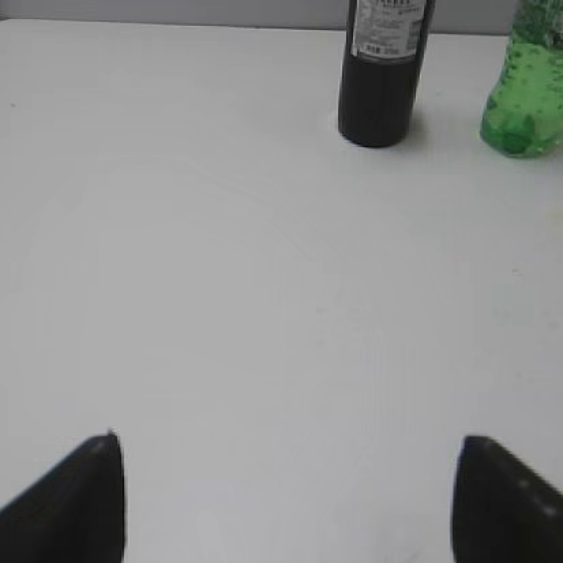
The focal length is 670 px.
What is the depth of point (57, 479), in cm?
9.9
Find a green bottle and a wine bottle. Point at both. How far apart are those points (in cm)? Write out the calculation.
Green bottle: pixel (539, 75), depth ≈ 48.2 cm
Wine bottle: pixel (382, 70), depth ≈ 48.4 cm
Offset in the image plane ≈ 11.1 cm
Depth offset = 48.4 - 48.2 = 0.2 cm
Total distance = √(offset in the image plane² + depth offset²) = √(11.1² + 0.2²) = 11.1 cm
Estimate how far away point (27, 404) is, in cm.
37.8
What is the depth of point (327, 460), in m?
0.363
